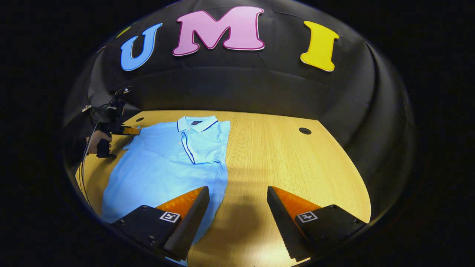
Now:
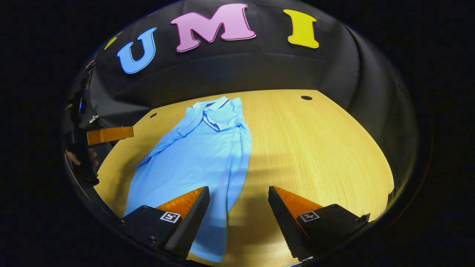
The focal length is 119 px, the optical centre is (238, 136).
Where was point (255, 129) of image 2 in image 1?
[234, 169]
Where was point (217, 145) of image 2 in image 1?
[187, 182]
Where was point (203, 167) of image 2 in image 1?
hidden
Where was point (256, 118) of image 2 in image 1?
[240, 153]
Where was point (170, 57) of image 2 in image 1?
[167, 60]
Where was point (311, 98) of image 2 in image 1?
[310, 131]
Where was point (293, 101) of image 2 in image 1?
[288, 132]
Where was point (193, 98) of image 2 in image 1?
[184, 109]
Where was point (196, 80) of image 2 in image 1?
[189, 90]
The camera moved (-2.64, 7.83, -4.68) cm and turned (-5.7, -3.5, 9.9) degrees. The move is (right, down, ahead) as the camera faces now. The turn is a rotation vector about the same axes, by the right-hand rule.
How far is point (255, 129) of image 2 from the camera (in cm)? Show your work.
Same point in image 1: (234, 169)
Lens distortion: too large to triangulate
Depth by eye ≈ 31.5 cm
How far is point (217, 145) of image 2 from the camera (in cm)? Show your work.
Same point in image 1: (187, 182)
Lens distortion: too large to triangulate
Depth by eye ≈ 28.1 cm
